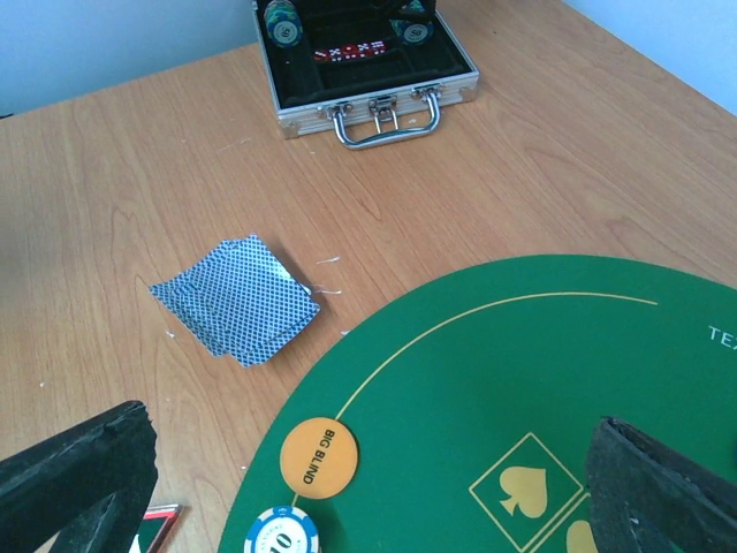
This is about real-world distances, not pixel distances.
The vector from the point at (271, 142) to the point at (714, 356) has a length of 16.3 in.
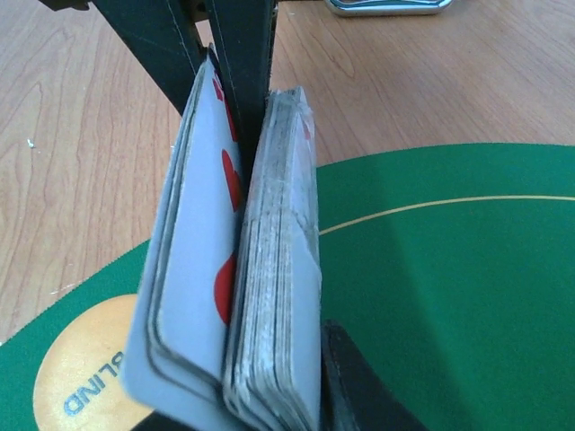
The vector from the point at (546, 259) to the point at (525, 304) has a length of 0.9 in.
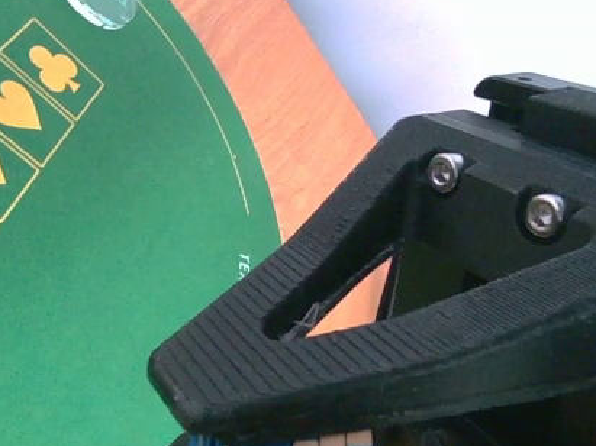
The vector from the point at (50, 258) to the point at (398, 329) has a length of 10.6 in.
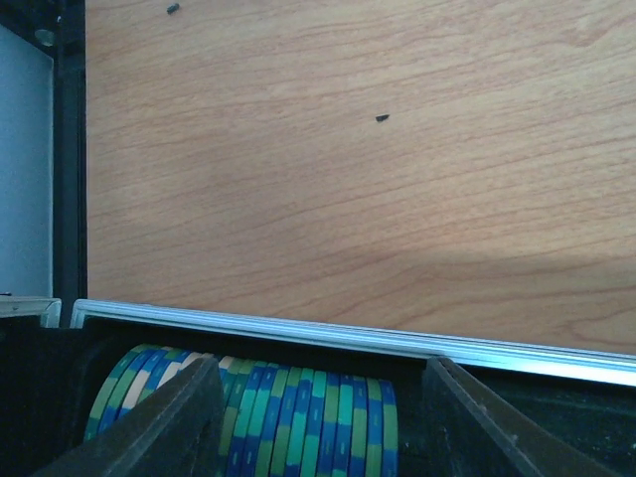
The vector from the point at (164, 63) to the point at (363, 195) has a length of 4.2 in.
